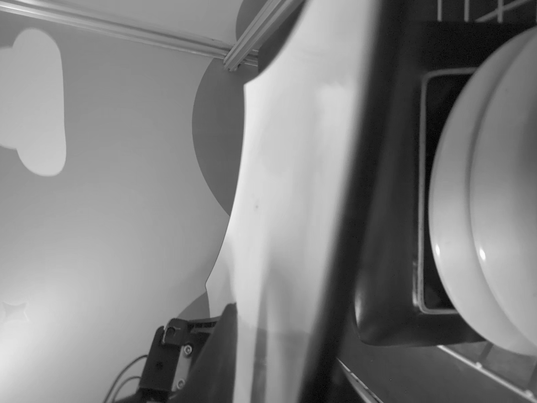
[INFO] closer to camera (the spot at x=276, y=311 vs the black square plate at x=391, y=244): the spot at x=276, y=311
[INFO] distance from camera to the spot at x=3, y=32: 18.0 inches
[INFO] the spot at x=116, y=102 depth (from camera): 22.6 inches
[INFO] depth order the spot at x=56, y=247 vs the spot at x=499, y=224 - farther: the spot at x=56, y=247
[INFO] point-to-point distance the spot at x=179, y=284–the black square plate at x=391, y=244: 27.8 inches
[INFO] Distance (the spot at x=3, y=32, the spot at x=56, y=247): 18.6 inches
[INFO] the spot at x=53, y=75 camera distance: 20.0 inches
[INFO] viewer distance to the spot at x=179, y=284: 28.2 inches
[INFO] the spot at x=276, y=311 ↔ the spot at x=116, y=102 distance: 27.6 inches
